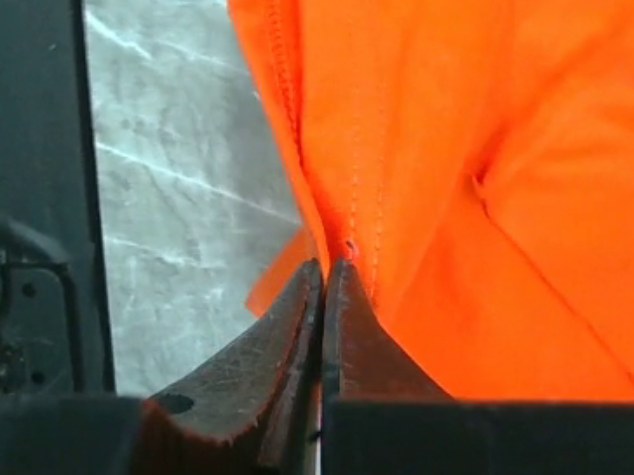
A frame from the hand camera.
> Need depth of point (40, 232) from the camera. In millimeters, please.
Approx. 302 mm
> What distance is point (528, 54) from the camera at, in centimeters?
Approx. 26.5 cm
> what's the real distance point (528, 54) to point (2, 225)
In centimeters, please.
Approx. 23.3 cm
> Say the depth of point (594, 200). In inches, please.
Approx. 10.8 in
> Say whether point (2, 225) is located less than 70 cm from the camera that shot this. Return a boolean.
True
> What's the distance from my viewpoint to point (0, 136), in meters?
Approx. 0.293 m
